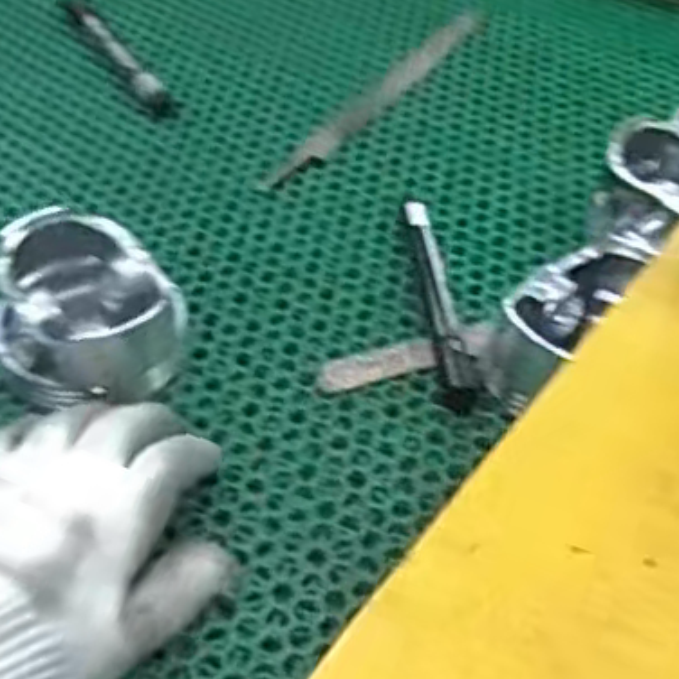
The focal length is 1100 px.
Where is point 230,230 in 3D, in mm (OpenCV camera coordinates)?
(-58, -57, 577)

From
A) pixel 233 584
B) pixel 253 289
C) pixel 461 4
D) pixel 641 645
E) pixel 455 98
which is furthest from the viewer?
pixel 461 4

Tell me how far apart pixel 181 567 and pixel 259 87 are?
35.8 centimetres

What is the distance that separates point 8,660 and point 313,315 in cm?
23.9

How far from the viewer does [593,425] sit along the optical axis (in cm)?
41.5

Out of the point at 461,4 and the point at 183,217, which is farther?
the point at 461,4

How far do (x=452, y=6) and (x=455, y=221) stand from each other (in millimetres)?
231

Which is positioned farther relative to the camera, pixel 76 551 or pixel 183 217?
pixel 183 217

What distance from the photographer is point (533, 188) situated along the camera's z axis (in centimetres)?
62.2

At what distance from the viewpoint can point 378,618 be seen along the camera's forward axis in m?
0.35

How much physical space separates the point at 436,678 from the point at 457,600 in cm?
3.0

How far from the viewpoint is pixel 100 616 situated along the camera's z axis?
0.37m

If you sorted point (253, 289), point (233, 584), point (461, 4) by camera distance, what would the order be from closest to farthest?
point (233, 584) < point (253, 289) < point (461, 4)

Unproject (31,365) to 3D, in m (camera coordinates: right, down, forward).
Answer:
(-0.137, 0.012, 0.482)

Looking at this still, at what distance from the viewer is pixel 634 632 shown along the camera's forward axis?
35.3cm

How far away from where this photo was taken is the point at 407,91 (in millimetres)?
683

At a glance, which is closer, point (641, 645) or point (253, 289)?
point (641, 645)

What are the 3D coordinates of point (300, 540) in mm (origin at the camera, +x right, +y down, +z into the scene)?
(-16, 81, 442)

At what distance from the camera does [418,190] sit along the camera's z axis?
0.61 m

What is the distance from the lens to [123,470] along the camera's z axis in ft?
1.34

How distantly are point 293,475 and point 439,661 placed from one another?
0.14 metres

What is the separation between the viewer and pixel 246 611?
41.5 cm

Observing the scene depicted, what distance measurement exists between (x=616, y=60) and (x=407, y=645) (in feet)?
1.58
